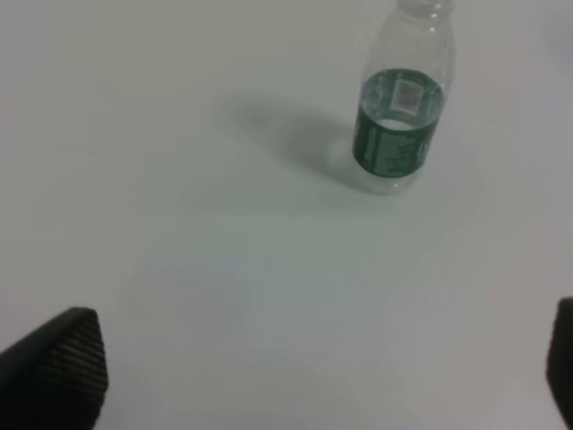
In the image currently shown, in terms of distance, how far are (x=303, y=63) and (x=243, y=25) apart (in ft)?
0.280

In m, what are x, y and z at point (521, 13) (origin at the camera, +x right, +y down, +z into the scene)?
(0.251, -0.223, 0.598)

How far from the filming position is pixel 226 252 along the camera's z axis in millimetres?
393

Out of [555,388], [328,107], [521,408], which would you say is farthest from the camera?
[328,107]

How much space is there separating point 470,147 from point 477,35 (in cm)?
17.0

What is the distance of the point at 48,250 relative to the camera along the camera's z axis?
1.270ft

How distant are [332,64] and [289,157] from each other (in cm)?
13.2

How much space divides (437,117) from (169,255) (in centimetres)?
20.8

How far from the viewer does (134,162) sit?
1.451ft

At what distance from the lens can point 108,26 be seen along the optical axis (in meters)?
0.555

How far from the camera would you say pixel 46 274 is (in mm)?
375

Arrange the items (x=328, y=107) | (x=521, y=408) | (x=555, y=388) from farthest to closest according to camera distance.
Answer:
(x=328, y=107) > (x=521, y=408) > (x=555, y=388)

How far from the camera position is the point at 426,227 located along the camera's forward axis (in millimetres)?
414

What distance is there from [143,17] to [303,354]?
401mm

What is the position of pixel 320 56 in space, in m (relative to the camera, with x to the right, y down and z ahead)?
(0.028, -0.159, 0.538)

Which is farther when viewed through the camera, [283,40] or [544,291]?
[283,40]

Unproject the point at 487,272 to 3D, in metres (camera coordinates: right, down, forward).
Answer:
(0.140, 0.039, 0.391)

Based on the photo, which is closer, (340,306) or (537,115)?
(340,306)

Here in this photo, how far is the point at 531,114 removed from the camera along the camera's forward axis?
49.6 cm

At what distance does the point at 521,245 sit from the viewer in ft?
1.335

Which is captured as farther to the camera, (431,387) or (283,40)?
(283,40)

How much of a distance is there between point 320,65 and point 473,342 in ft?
0.985

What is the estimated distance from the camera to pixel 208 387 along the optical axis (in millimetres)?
332
